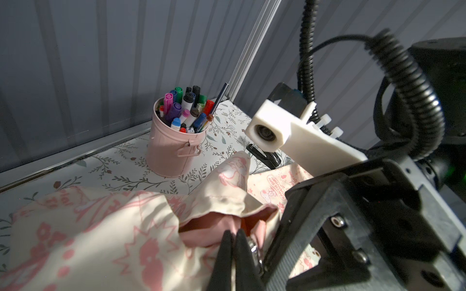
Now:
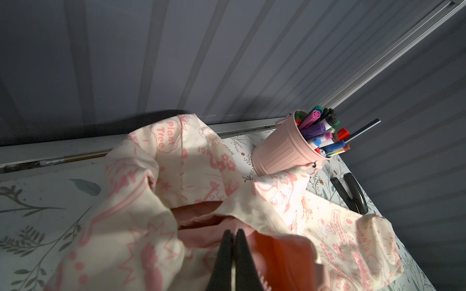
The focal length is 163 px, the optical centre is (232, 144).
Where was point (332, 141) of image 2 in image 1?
[193, 117]
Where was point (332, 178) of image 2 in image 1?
[248, 145]
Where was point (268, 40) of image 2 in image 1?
[85, 37]
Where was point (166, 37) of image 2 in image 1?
out of view
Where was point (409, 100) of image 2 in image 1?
[289, 56]
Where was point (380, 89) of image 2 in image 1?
[267, 54]
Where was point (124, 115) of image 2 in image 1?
out of view
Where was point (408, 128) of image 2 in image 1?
[296, 81]
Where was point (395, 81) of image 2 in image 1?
[275, 44]
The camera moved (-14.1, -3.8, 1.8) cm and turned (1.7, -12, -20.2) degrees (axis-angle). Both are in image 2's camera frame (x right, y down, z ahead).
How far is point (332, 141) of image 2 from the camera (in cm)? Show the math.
Match in image 1: (193, 117)
Lens distortion: small
Without the rotation = (193, 117) rotated by (-1.7, 12, 20.2) degrees = (238, 117)
Parallax in x = 238 − 332 = -94 px
Pixels from centre = 238 − 232 = 6 px
Depth = (focal length × move right − pixels from centre × move ahead) ÷ parallax = (163 × (-14.1) − 6 × 1.8) ÷ (-94) = (-2298.3 − 10.8) ÷ (-94) = -2309.1 ÷ (-94) = 24.6 cm
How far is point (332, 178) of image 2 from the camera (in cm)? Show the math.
Match in image 1: (248, 145)
Lens distortion: small
Without the rotation = (248, 145) rotated by (-1.7, 12, 20.2) degrees = (281, 162)
Parallax in x = 281 − 332 = -51 px
Pixels from centre = 281 − 232 = 49 px
Depth = (focal length × move right − pixels from centre × move ahead) ÷ parallax = (163 × (-14.1) − 49 × 1.8) ÷ (-51) = (-2298.3 − 88.2) ÷ (-51) = -2386.5 ÷ (-51) = 46.8 cm
